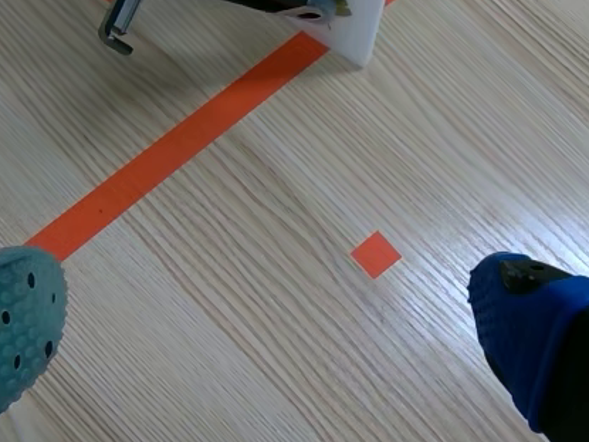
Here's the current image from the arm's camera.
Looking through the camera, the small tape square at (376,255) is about 0.296 meters away.
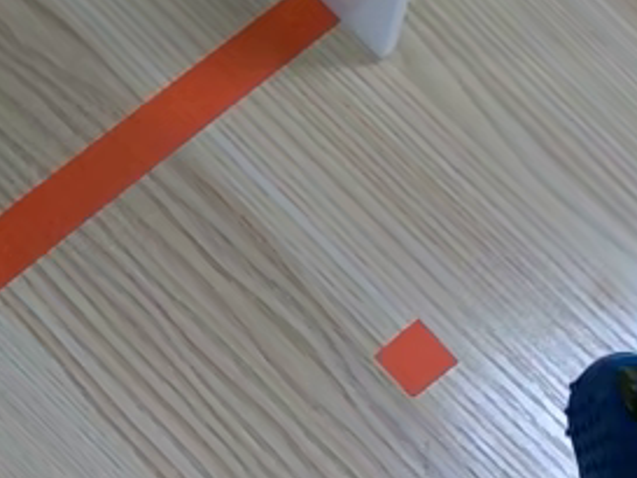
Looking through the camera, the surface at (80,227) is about 0.302 meters away.
